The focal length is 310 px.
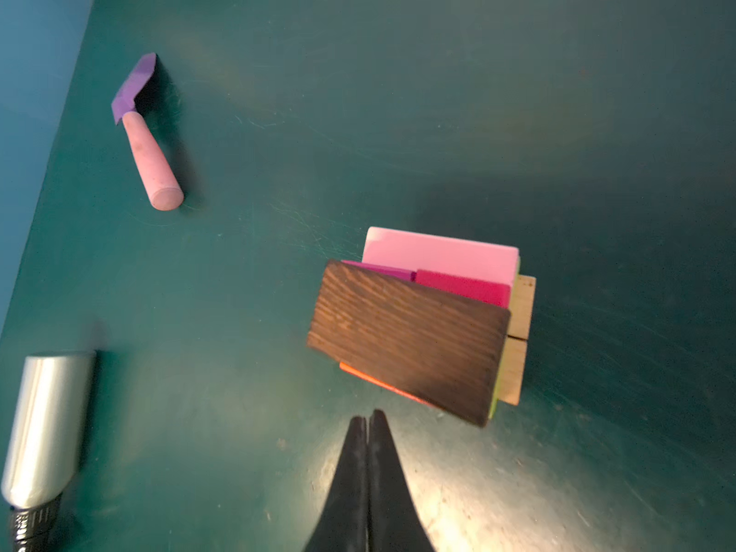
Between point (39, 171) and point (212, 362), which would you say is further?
point (39, 171)

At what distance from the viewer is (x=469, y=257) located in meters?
0.116

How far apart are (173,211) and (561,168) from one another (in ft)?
0.983

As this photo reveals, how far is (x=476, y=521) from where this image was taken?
0.488 feet

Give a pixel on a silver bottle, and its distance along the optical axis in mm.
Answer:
[44, 430], 259 mm

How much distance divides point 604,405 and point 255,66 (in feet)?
1.015

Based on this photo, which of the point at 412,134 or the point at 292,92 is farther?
the point at 292,92

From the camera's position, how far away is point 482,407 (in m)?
0.086

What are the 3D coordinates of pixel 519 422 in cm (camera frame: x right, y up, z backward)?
(6.7, -6.0, -14.5)

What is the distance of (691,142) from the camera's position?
126 millimetres

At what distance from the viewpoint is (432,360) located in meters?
0.091

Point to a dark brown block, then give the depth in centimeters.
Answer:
(407, 333), 9.5 centimeters

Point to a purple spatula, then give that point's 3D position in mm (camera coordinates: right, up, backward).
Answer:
(144, 138), at (-202, 116, -266)

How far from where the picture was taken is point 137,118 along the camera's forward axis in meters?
0.276

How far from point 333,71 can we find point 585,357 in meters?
0.218

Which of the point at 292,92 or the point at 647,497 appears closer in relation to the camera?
the point at 647,497

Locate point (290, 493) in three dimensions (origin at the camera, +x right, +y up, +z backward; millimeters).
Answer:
(-47, -120, -192)

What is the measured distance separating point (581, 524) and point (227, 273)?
0.238m

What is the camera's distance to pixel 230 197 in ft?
0.799

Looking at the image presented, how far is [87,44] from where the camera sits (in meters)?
0.419
